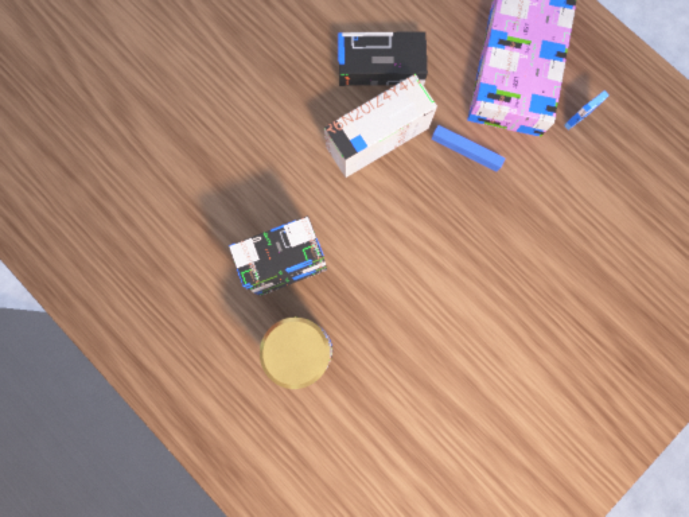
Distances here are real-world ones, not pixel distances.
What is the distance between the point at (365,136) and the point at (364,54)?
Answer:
approx. 12 cm
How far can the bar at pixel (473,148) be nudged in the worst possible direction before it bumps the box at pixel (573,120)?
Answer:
approx. 9 cm
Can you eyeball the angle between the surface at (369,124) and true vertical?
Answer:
approx. 90°
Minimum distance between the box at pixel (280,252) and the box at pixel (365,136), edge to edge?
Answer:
approx. 8 cm
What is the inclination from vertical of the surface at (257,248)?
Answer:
approx. 90°
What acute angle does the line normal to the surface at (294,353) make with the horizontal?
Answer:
approx. 90°
